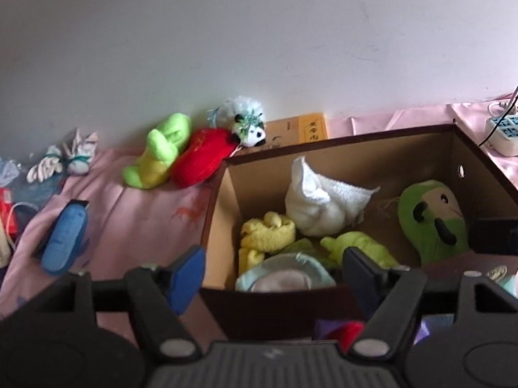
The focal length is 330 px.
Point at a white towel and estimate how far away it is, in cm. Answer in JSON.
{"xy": [323, 201], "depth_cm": 37.8}
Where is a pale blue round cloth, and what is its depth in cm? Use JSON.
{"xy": [283, 275], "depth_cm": 33.5}
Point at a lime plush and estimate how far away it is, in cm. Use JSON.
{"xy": [159, 152], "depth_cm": 57.2}
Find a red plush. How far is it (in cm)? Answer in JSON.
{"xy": [204, 156], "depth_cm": 58.9}
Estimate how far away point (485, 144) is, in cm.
51.7
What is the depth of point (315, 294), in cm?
23.8
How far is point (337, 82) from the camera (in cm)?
66.2
